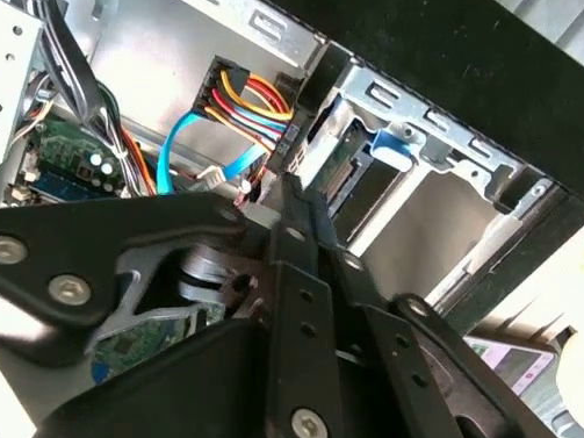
Point (367, 128) closer than 300 millimetres to the lens?
Answer: yes
From where this photo was taken, how far away is point (252, 215)? Roughly is fine. Don't use digits.
Answer: one hundred twenty-seven millimetres
For point (321, 242) and point (124, 275), which is farther from the camera?
Answer: point (321, 242)
What's the camera depth reading for point (455, 299)? Roughly is fine. Don't use digits.
Answer: two hundred thirteen millimetres
depth check: point (24, 388) beyond point (398, 217)?
Answer: no
